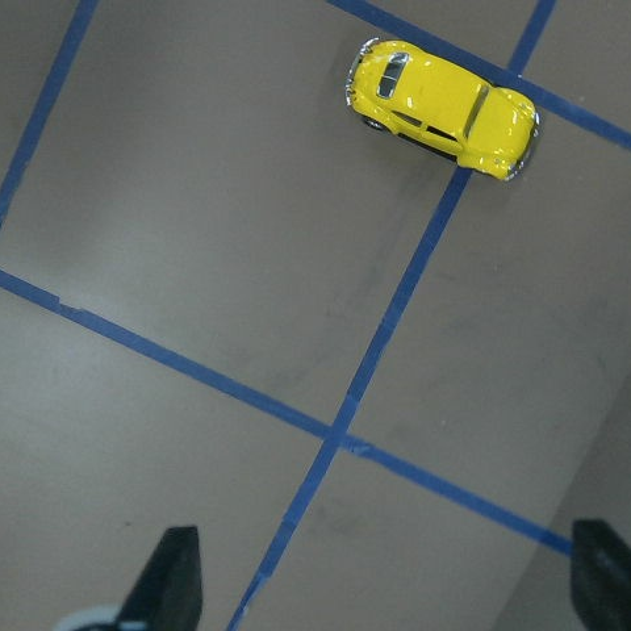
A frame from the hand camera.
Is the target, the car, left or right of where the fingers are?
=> Right
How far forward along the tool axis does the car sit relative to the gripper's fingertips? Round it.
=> 19 centimetres
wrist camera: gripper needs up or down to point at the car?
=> Up
